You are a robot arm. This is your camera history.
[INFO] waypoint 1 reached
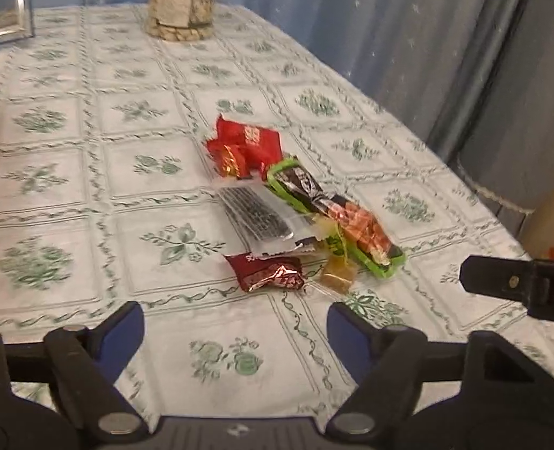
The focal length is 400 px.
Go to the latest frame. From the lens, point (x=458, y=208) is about 0.361 metres away.
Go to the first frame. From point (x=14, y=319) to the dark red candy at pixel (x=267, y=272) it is 0.150 metres.
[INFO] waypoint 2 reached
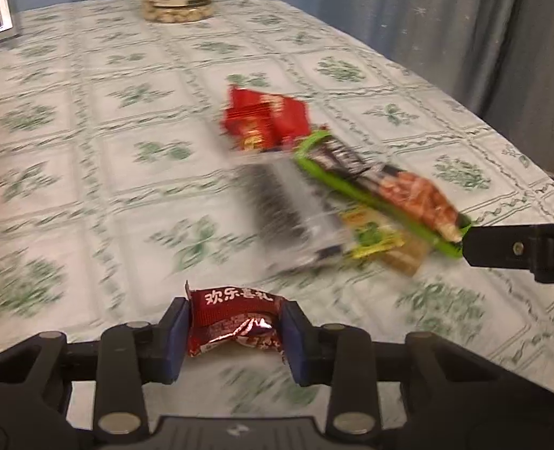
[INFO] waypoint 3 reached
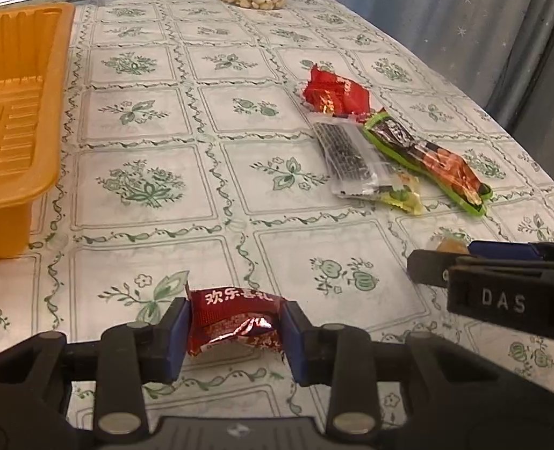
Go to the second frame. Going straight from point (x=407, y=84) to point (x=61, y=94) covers 0.339 metres.
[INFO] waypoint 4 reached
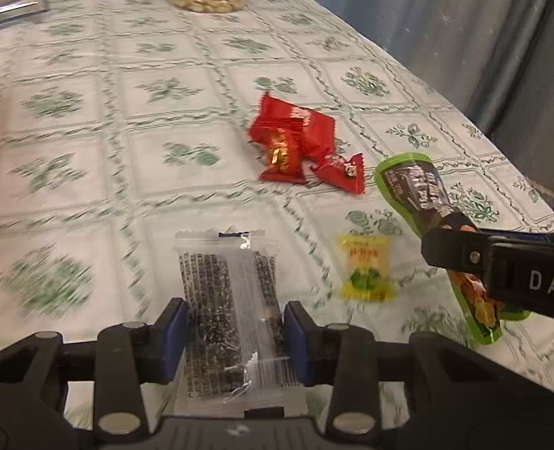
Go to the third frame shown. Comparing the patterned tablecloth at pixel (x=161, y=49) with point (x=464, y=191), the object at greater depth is the patterned tablecloth at pixel (x=161, y=49).
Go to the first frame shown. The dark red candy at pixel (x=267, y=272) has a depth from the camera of 0.237 metres.
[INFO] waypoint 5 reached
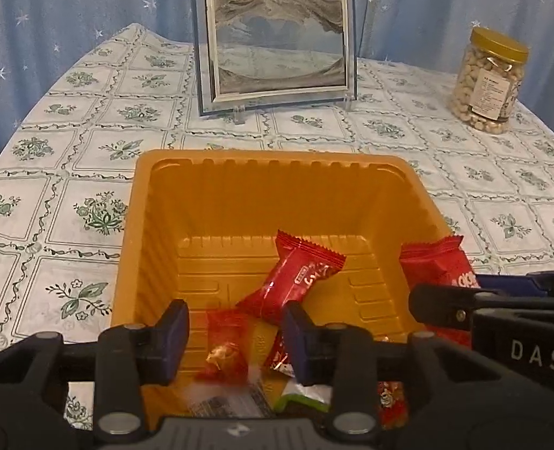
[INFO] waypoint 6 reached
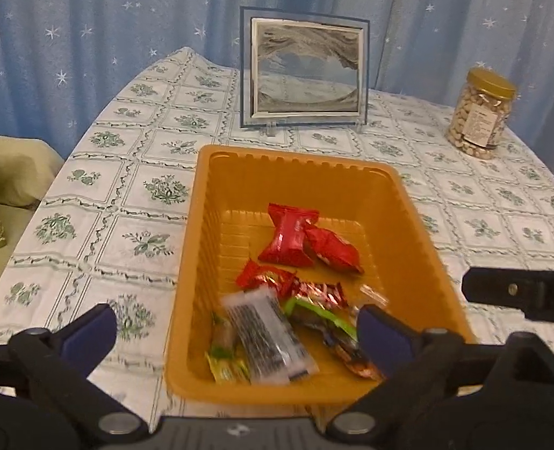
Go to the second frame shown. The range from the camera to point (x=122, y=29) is 0.427 metres.
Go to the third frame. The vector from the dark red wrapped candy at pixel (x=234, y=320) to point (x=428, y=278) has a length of 0.115 metres.
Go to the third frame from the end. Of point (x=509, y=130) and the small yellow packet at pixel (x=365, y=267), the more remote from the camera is point (x=509, y=130).
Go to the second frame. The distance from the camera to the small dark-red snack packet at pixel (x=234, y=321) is 0.147 metres.
